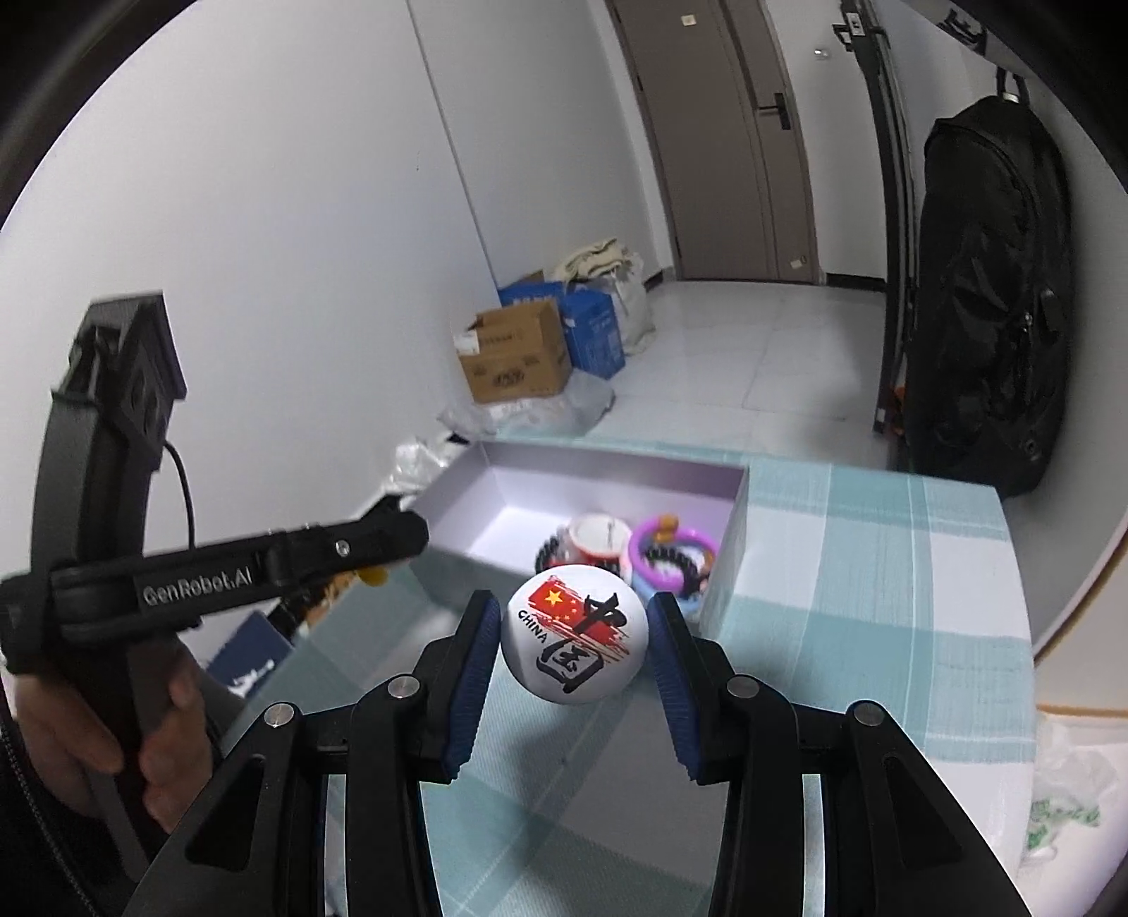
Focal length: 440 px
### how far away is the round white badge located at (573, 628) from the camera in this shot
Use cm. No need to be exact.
About 12 centimetres.

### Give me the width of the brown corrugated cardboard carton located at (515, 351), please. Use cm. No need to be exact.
About 28 centimetres.

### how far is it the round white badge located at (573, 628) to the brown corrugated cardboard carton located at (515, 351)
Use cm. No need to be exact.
The distance is about 105 centimetres.

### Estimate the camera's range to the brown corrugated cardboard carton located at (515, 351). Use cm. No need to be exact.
Roughly 108 centimetres from the viewpoint.

